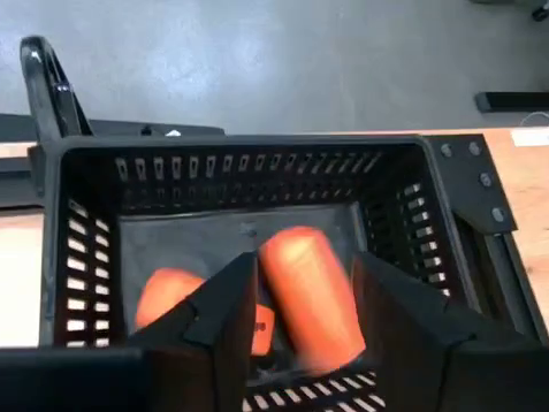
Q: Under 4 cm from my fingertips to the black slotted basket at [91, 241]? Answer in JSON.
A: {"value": false}
